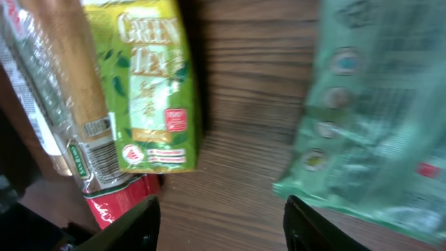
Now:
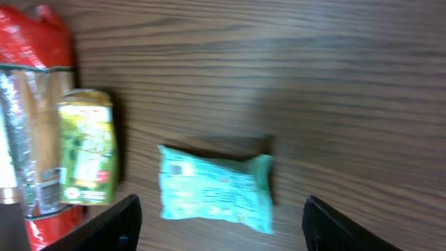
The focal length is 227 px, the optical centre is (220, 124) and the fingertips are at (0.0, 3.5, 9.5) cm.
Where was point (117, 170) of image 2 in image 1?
[198, 108]
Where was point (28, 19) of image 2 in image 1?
out of view
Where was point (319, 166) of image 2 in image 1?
out of view
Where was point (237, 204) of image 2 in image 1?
out of view
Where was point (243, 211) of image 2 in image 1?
out of view
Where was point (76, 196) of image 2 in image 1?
[140, 160]
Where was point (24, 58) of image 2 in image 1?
out of view
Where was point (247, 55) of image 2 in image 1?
out of view
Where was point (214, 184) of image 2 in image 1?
out of view
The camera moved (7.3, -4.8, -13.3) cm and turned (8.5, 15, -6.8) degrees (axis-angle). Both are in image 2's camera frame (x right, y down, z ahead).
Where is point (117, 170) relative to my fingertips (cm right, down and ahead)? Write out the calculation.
Same point in image 1: (198, 108)
Lens distortion: small
Corrected for the turn = (198, 108) rotated by (-8.5, -15, 6.8) degrees = (135, 136)
Disparity in y = 136 - 170 = -34 px
Pixels from centre = 136 - 124 = 12 px
Depth = (focal length * move down - pixels from centre * move ahead) / disparity = (227 * (-4.8) - 12 * (-13.3)) / (-34) = (-1089.6 - (-159.6)) / (-34) = -930 / (-34) = 27.4 cm
Right of the camera ≈ -12.6 cm
Down from the camera ≈ 5.6 cm
Offset = (right, down, depth) - fingertips = (-12.6, 5.6, 27.4) - (0.0, 3.5, 9.5) = (-12.6, 2.1, 17.9) cm
If I closed now, would that point be between the fingertips? no
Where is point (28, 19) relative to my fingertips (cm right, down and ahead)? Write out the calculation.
Same point in image 1: out of view, so can't triangulate
Depth by eye ≈ 22.2 cm
Right of the camera ≈ -19.0 cm
Down from the camera ≈ -10.4 cm
Offset = (right, down, depth) - fingertips = (-19.0, -10.4, 22.2) - (0.0, 3.5, 9.5) = (-19.0, -13.9, 12.7) cm
If I closed now, would that point be between the fingertips? no
